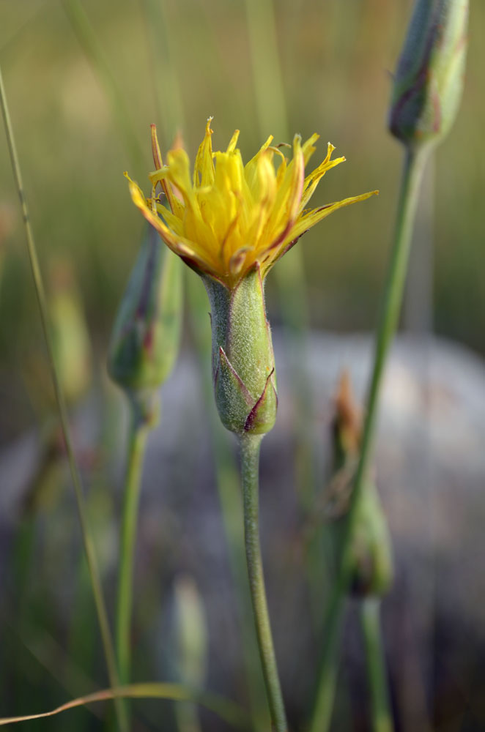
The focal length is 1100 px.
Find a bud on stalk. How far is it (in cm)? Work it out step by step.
Pixel: (147, 322)
Opposite edges: (137, 401), (153, 230)
Apparent size = sqrt((153 - 137)^2 + (401 - 230)^2) = 172 px
Actual size ≈ 2.6 cm
Distance from the camera = focal length * actual size / apparent size = 1100 * 2.6 / 172 = 16.6 cm
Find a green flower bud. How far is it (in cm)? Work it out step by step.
Pixel: (369, 501)
Opposite edges: (343, 373), (374, 593)
Apparent size = sqrt((374 - 343)^2 + (593 - 373)^2) = 222 px
Actual size ≈ 3.6 cm
Distance from the camera = focal length * actual size / apparent size = 1100 * 3.6 / 222 = 17.8 cm
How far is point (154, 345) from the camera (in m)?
0.16
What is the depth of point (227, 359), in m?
0.13
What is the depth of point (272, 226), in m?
0.12
